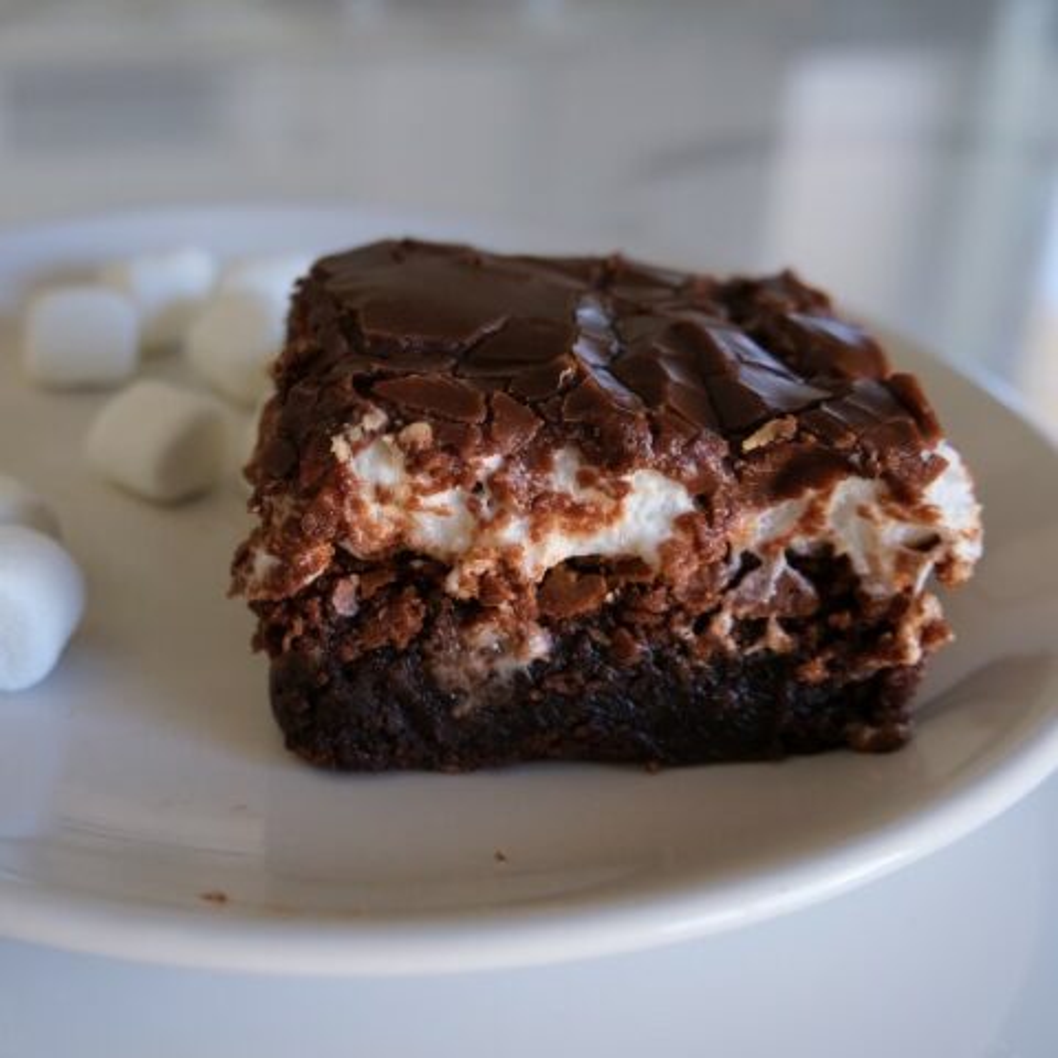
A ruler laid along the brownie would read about 6.2 cm.
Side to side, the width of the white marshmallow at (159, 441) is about 1.2 cm.
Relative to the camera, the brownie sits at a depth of 20.3 cm.
